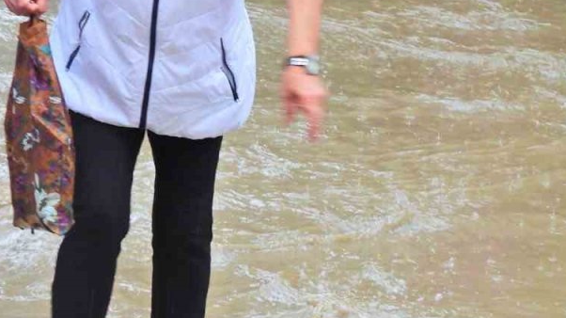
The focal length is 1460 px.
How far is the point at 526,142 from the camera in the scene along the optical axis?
625cm

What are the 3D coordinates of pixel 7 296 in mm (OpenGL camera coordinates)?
(-814, -407, -4363)

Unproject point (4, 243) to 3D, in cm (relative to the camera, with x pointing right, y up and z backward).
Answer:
(-92, -28, -488)

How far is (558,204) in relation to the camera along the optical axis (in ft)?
17.6

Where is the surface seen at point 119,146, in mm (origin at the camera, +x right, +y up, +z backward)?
(-358, 28, -3234)

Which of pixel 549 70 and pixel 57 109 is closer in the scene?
pixel 57 109

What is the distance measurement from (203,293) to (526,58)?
4.94m

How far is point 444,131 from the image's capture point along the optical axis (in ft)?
21.2

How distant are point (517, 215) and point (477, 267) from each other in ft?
2.02

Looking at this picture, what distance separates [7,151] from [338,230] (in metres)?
2.05

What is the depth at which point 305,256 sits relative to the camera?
15.7 feet

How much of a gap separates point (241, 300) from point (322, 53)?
13.4 ft

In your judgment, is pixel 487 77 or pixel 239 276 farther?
pixel 487 77

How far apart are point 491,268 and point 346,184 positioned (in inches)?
42.4

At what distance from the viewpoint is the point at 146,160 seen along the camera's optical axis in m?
5.97

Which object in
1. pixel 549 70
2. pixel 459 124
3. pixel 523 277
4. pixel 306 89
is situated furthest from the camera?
pixel 549 70

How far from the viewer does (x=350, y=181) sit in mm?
5662

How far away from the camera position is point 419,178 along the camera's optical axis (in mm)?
5702

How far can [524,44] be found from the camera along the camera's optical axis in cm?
850

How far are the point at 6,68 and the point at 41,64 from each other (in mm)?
4482

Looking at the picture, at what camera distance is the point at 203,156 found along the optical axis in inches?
131

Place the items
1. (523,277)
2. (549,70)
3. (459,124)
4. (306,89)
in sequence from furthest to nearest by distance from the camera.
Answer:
1. (549,70)
2. (459,124)
3. (523,277)
4. (306,89)

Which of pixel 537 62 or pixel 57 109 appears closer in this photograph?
pixel 57 109
